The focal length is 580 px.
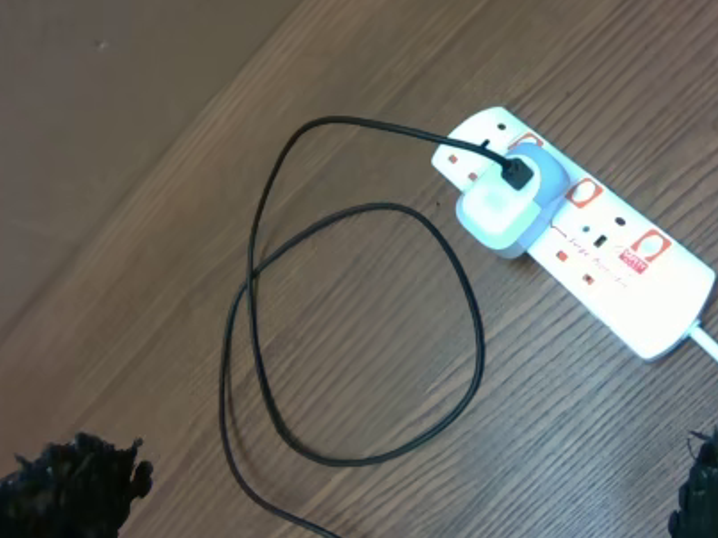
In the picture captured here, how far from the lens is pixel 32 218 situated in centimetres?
59.5

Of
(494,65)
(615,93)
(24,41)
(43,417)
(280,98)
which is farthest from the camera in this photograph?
(43,417)

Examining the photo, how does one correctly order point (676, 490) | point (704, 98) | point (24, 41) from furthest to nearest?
point (24, 41), point (704, 98), point (676, 490)

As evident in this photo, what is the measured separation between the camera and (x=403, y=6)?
0.51 meters

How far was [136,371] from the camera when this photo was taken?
1.818 feet

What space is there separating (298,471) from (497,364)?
174 millimetres

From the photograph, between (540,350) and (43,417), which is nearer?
(540,350)

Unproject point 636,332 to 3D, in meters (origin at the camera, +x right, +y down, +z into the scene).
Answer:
(0.163, 0.037, 0.325)

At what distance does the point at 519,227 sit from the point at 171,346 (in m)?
0.34

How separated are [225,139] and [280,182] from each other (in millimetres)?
92

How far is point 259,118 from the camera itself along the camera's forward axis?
56.0 cm

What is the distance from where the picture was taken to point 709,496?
0.278 ft

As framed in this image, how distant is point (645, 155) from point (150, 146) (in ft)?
1.54

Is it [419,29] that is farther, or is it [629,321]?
[419,29]

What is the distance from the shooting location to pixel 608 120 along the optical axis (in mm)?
388

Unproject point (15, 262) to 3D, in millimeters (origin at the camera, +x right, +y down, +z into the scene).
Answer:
(-348, -7, 620)

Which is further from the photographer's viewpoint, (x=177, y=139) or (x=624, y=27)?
(x=177, y=139)

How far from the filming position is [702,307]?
0.33 metres

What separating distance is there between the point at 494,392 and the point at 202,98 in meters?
0.41

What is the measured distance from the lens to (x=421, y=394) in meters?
0.41

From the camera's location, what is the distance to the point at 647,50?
0.39 m

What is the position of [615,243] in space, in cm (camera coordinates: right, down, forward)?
(15.8, -1.6, 34.1)

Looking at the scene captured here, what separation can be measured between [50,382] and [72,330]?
55 mm
